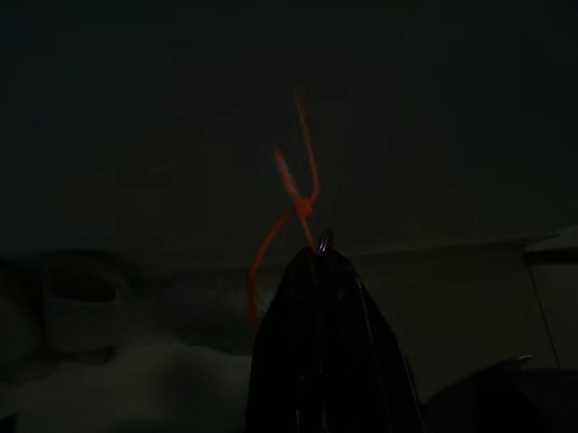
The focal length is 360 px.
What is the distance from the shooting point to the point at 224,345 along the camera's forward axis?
2.052ft

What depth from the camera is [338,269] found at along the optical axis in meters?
0.092

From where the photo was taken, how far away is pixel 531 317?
0.781 m

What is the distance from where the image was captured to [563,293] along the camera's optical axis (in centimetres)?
79.9

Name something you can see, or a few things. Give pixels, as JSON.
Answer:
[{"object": "thin orange cord", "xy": [304, 207]}]

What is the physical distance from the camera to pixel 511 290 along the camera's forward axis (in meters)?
0.791

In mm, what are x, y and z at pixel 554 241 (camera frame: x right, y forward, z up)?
(579, 779, -53)

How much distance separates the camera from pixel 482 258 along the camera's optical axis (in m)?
0.801

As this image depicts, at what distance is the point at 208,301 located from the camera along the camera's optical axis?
2.082ft

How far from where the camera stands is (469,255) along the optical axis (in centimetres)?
79.9

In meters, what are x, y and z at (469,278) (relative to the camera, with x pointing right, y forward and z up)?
(0.396, 0.787, -0.134)
